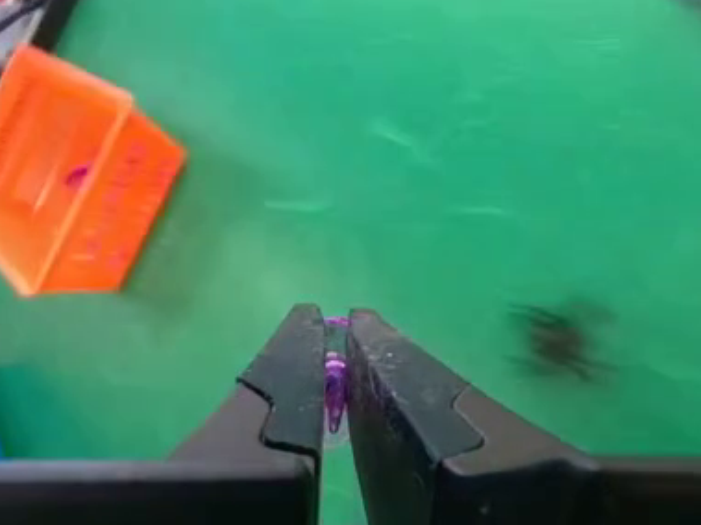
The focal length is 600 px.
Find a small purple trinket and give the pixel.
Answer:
(333, 378)

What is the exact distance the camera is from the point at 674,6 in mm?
216

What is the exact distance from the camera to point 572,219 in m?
0.217

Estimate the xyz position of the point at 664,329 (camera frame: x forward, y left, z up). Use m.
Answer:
(0.195, -0.096, -0.020)

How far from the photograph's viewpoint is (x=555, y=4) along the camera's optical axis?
240 mm

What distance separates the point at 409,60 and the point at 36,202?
0.280 m

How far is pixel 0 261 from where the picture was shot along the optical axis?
1.002ft

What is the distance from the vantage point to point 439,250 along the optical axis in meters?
0.240

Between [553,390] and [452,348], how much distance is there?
38mm

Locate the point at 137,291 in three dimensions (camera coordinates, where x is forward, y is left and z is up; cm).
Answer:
(32.9, 12.0, -1.6)

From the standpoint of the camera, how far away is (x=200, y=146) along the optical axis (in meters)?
0.332

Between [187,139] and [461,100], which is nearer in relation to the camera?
[461,100]

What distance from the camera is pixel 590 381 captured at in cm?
20.1

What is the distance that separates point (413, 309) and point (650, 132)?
0.337 ft

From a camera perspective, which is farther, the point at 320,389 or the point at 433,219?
the point at 433,219

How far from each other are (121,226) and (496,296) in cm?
19.7

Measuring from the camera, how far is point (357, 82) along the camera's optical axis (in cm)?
28.3

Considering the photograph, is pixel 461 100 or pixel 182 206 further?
pixel 182 206
